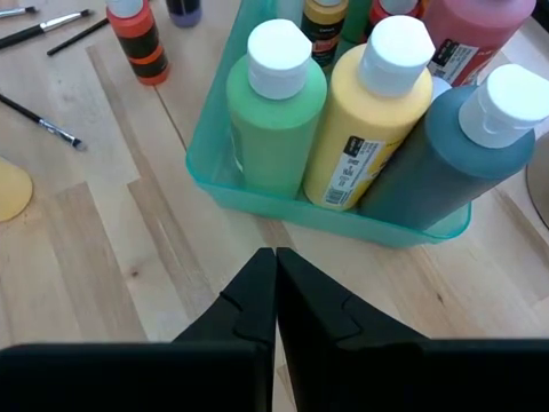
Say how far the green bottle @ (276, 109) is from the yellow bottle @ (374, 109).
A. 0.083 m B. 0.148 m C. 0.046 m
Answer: C. 0.046 m
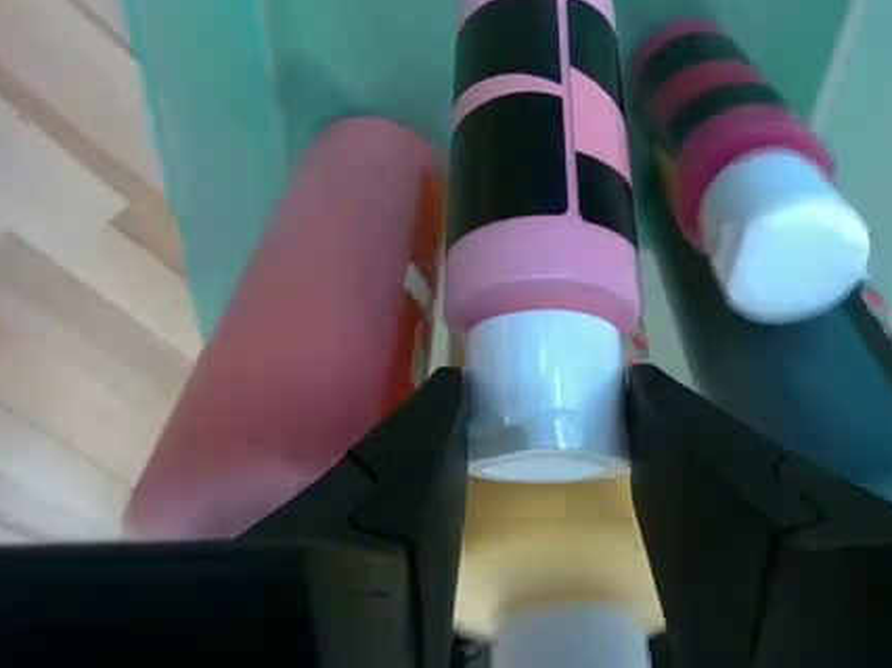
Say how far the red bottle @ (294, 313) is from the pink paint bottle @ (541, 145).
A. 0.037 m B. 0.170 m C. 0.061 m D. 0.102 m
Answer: C. 0.061 m
